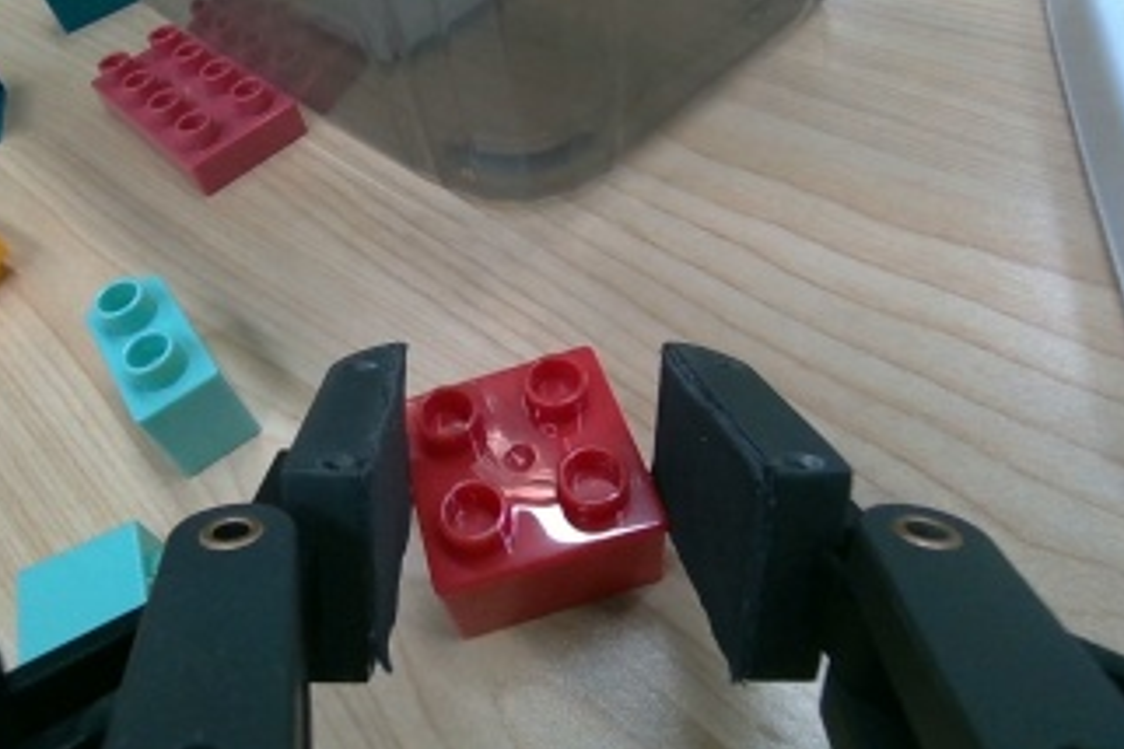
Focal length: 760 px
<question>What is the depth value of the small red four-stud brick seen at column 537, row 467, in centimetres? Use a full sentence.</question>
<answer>The camera sees the small red four-stud brick seen at column 537, row 467 at a depth of 9.4 cm.</answer>
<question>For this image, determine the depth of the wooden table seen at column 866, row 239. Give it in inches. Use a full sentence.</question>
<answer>Along the camera's viewing axis, the wooden table seen at column 866, row 239 is 5.6 in out.</answer>
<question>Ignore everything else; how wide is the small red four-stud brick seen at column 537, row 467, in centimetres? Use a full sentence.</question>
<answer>The estimated width of the small red four-stud brick seen at column 537, row 467 is 2.8 cm.</answer>
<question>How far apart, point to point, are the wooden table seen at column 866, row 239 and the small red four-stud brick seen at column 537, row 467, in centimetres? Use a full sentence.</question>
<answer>The actual distance between the wooden table seen at column 866, row 239 and the small red four-stud brick seen at column 537, row 467 is close to 9.1 cm.</answer>
